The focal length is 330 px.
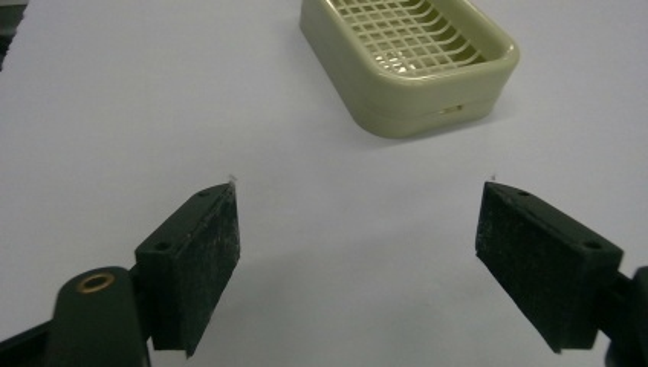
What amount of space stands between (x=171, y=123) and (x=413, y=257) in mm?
126

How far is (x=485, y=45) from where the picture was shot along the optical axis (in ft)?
0.571

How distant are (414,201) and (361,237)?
0.031 metres

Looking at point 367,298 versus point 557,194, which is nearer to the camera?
point 367,298

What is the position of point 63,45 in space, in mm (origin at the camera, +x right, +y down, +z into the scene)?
(-147, -78, 187)

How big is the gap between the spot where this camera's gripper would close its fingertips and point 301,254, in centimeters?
3.1

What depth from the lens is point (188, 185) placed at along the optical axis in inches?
5.50

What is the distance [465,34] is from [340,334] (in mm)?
169

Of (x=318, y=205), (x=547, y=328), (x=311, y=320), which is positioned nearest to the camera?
(x=547, y=328)

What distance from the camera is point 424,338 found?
11.2 centimetres

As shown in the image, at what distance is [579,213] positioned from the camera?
14.7cm

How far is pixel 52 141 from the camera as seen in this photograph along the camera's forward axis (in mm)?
147

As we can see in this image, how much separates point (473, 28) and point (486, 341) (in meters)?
0.157

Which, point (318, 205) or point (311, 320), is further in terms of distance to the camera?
point (318, 205)

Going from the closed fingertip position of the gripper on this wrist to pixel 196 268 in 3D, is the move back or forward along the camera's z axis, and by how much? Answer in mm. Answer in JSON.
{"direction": "back", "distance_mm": 42}

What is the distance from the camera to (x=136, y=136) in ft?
0.501

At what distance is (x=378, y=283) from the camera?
0.122 metres

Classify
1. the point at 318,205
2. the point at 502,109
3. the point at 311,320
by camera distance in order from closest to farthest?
the point at 311,320
the point at 318,205
the point at 502,109

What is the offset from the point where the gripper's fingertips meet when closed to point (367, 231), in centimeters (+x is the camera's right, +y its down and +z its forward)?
(0.8, 1.3, 2.2)

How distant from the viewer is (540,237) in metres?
0.073

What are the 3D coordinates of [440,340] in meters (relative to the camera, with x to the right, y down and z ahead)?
(0.040, 0.054, 0.112)

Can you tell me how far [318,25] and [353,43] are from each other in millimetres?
41

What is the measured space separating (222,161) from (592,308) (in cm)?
13.4

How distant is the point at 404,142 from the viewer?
16.4 cm

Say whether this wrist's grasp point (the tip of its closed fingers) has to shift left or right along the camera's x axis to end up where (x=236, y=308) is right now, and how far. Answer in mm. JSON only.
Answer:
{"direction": "left", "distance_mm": 40}

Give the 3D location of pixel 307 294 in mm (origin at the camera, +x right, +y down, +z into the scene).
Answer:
(-5, 40, 118)

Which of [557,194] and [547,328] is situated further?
[557,194]
